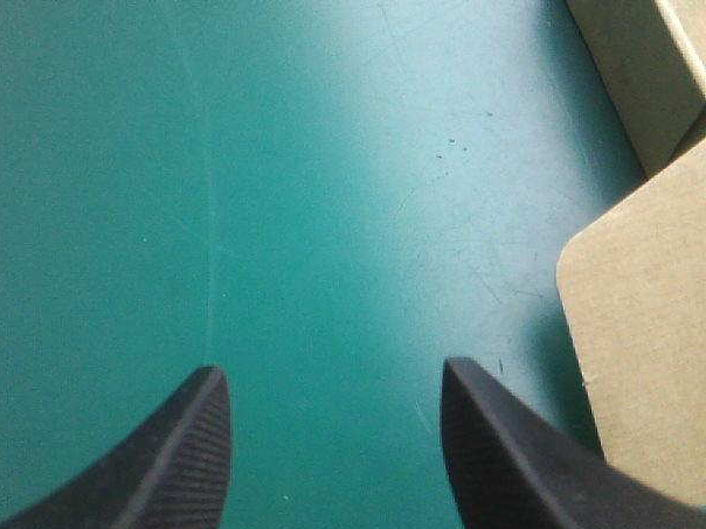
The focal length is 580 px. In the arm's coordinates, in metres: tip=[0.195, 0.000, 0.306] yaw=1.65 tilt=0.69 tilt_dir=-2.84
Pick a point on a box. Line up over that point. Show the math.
Box: pixel (648, 338)
Spot straight below the gripper: (406, 422)
Error right in the picture ≈ 0.107 m
Error up in the picture ≈ 0.029 m
Picture right, in the arm's axes = (cos(yaw), sin(yaw)) = (cos(1.65), sin(1.65)) = (-0.079, 0.997)
Picture up, in the arm's axes = (-sin(yaw), cos(yaw)) = (-0.997, -0.079)
Move = error right * picture right + error up * picture up = 0.107 * (-0.079, 0.997) + 0.029 * (-0.997, -0.079) = (-0.037, 0.104) m
Goal = tip + move = (0.195, 0.000) + (-0.037, 0.104) = (0.158, 0.104) m
Distance to move = sqrt((-0.037)^2 + 0.104^2) = 0.110 m
Lined up to begin with (within 0.02 m)? 0.110 >= 0.02, so no
